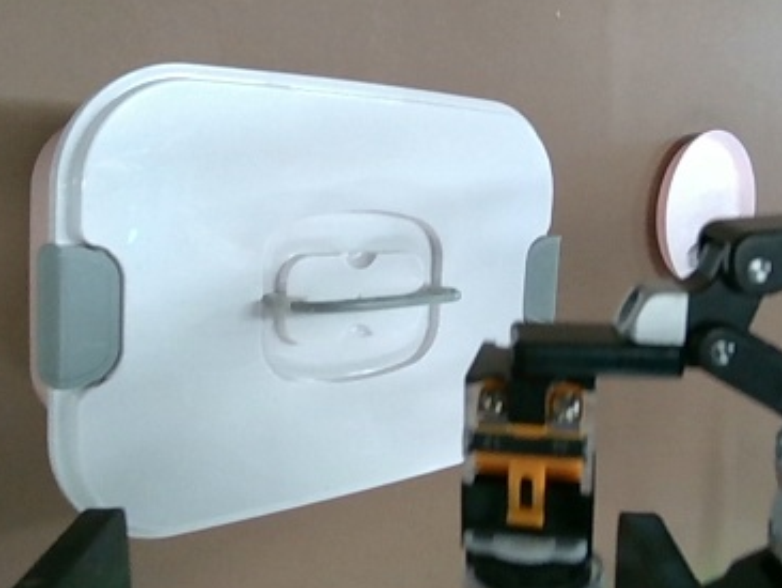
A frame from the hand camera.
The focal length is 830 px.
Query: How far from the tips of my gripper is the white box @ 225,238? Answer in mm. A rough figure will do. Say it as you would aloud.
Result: Two hundred seventy-six millimetres.
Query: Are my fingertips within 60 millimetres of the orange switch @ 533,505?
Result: Yep.
